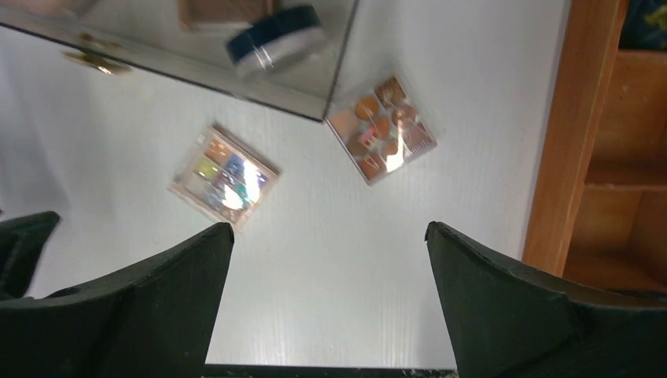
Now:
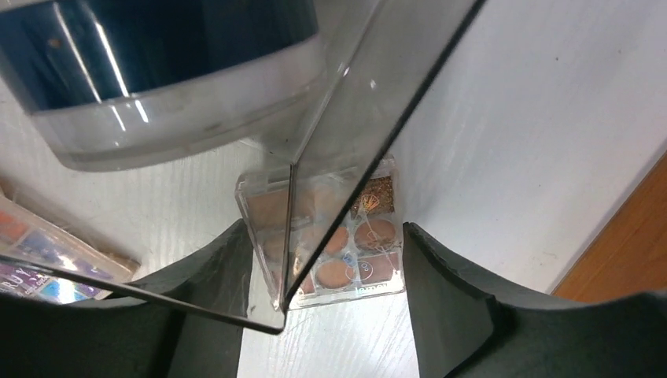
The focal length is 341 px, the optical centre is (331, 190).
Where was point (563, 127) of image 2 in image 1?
[489, 32]
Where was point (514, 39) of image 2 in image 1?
out of view
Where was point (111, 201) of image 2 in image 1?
[263, 130]
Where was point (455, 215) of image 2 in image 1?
[447, 101]
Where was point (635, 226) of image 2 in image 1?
[563, 79]
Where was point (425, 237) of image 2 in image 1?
on the gripper
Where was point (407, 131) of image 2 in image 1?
[403, 55]
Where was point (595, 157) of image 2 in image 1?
[518, 45]
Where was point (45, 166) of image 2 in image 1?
[235, 115]
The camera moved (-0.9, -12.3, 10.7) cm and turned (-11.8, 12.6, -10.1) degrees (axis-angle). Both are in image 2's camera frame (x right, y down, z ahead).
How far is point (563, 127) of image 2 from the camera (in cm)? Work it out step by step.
Same point in image 1: (489, 32)
Lens distortion: small
Corrected for the turn = (489, 32) rotated by (11.8, -12.6, 10.1) degrees = (449, -18)
Parallax in y = -18 - 127 = -145 px
Pixels from centre = -18 - 190 = -208 px
Depth = (focal length * move down - pixels from centre * move ahead) / parallax = (341 * (-12.3) - (-208) * 10.7) / (-145) = (-4194.3 - (-2225.6)) / (-145) = -1968.7 / (-145) = 13.6 cm
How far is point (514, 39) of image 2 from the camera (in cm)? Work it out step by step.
Same point in image 1: out of view, so can't triangulate
Estimated depth ≈ 11.7 cm
